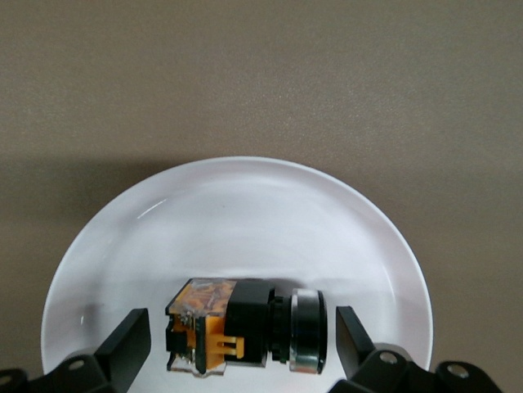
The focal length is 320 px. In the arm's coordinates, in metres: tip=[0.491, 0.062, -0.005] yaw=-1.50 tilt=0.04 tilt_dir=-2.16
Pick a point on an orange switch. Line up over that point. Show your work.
Orange switch: at (237, 322)
Spot straight below the gripper: (242, 313)
Gap right in the picture ≈ -0.001 m
Gap up in the picture ≈ 0.014 m, after correcting for the viewing angle (in raw pixels, the point is below the landing spot)
Picture right, in the arm's axes = (cos(yaw), sin(yaw)) = (cos(-1.50), sin(-1.50)) = (0.071, -0.997)
Picture up, in the arm's axes = (-sin(yaw), cos(yaw)) = (0.997, 0.071)
Move = gap right × picture right + gap up × picture up = -0.001 × (0.071, -0.997) + 0.014 × (0.997, 0.071) = (0.014, 0.002) m
New position = tip + move = (0.491, 0.062) + (0.014, 0.002) = (0.505, 0.064) m
Distance to move = √(0.014² + 0.002²) = 0.014 m
Lined up already (within 0.02 m)? 0.014 < 0.02, so yes
